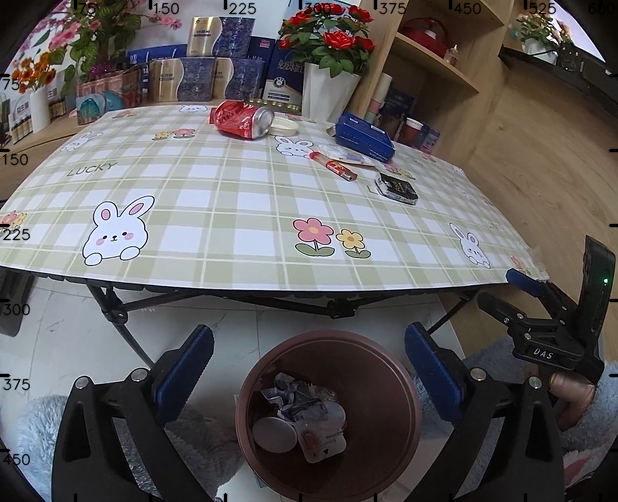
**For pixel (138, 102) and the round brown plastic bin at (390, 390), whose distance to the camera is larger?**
As for pixel (138, 102) and the round brown plastic bin at (390, 390), the farther away is pixel (138, 102).

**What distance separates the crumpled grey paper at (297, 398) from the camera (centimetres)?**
The distance between the lens and the crumpled grey paper at (297, 398) is 36.4 centimetres.

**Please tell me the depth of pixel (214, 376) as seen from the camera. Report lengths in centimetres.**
From the look of it, pixel (214, 376) is 52.8 centimetres from the camera.

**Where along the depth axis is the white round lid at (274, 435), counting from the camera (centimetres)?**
The scene depth at the white round lid at (274, 435) is 34.6 centimetres.

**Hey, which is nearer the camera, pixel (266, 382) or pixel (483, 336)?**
In the comparison between pixel (266, 382) and pixel (483, 336), the closer to the camera is pixel (266, 382).

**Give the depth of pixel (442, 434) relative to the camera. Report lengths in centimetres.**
Pixel (442, 434) has a depth from the camera of 29.2 centimetres.

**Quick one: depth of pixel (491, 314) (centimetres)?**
From the look of it, pixel (491, 314) is 16.0 centimetres from the camera.

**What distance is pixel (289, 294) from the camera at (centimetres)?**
Pixel (289, 294) has a depth from the camera of 18.3 centimetres.

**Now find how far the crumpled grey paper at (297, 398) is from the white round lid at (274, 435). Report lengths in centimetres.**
The real-world distance between the white round lid at (274, 435) and the crumpled grey paper at (297, 398) is approximately 9.4 centimetres.

